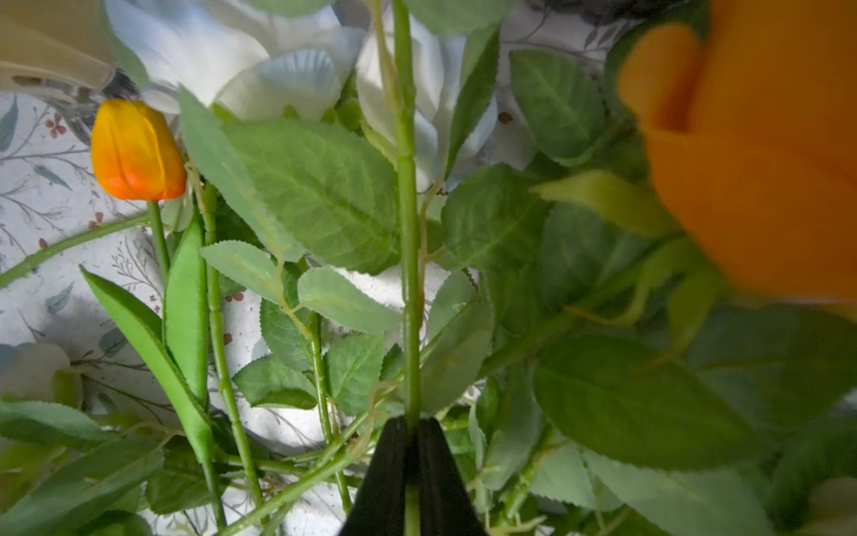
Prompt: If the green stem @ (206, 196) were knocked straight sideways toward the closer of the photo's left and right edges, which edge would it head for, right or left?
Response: left

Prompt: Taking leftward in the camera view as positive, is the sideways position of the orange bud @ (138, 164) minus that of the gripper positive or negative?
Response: positive

